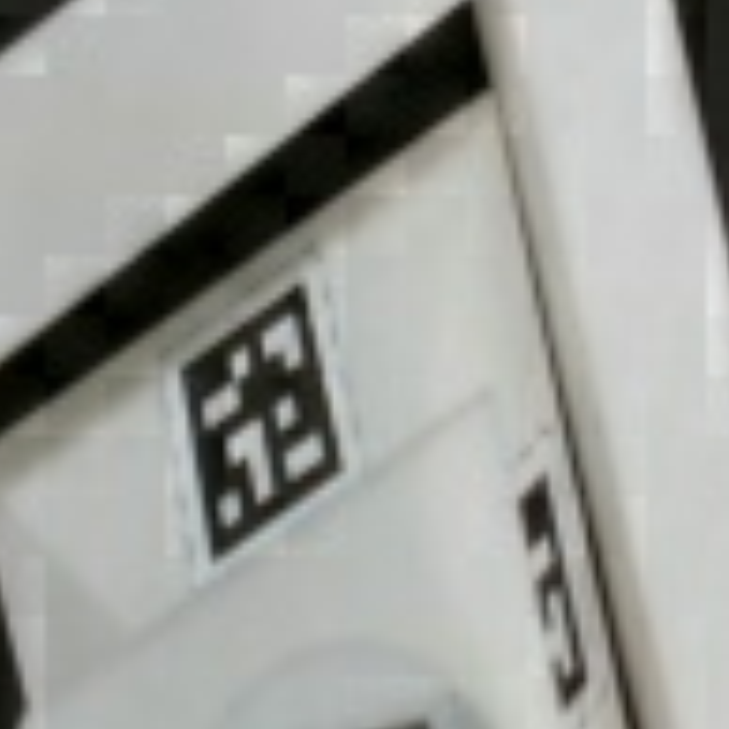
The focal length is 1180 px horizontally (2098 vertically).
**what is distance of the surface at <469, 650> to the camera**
5.1 in

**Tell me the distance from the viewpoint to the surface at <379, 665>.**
5.0 in

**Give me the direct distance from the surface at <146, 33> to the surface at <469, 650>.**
2.5 in

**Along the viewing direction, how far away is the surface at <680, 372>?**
6.4 in

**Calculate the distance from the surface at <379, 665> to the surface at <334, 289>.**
2.2 in

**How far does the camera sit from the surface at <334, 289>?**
7.0 in

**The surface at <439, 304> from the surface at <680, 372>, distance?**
1.4 in

